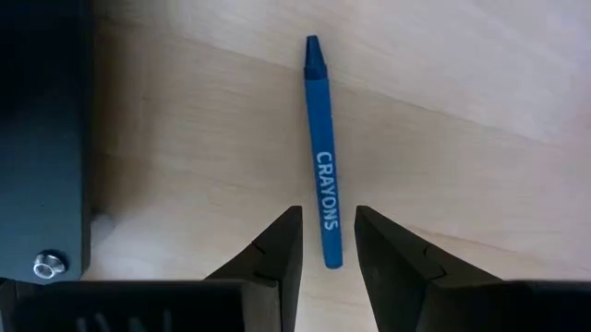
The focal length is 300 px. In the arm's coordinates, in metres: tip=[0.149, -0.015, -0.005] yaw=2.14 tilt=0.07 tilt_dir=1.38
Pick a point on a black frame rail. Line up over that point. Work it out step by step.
Black frame rail: at (42, 138)
Spot straight below the gripper: (324, 216)
Error right in the picture ≈ -0.083 m
Error up in the picture ≈ 0.036 m
Picture right, in the arm's axes = (cos(yaw), sin(yaw)) = (cos(2.14), sin(2.14)) = (-0.539, 0.842)
Picture up, in the arm's axes = (-sin(yaw), cos(yaw)) = (-0.842, -0.539)
Move = error right × picture right + error up × picture up = -0.083 × (-0.539, 0.842) + 0.036 × (-0.842, -0.539) = (0.014, -0.089) m
Target = tip + move = (0.149, -0.015) + (0.014, -0.089) = (0.163, -0.104) m
Distance to move = √(0.014² + (-0.089)²) = 0.090 m
Lined up already (within 0.02 m)? 0.090 ≥ 0.02, so no
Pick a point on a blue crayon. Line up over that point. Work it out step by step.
Blue crayon: at (322, 158)
Spot straight below the gripper: (324, 216)
Error right in the picture ≈ -0.002 m
Error up in the picture ≈ 0.024 m
Picture right, in the arm's axes = (cos(yaw), sin(yaw)) = (cos(2.14), sin(2.14)) = (-0.539, 0.842)
Picture up, in the arm's axes = (-sin(yaw), cos(yaw)) = (-0.842, -0.539)
Move = error right × picture right + error up × picture up = -0.002 × (-0.539, 0.842) + 0.024 × (-0.842, -0.539) = (-0.019, -0.015) m
Target = tip + move = (0.149, -0.015) + (-0.019, -0.015) = (0.130, -0.030) m
Distance to move = √((-0.019)² + (-0.015)²) = 0.024 m
Lined up already (within 0.02 m)? 0.024 ≥ 0.02, so no
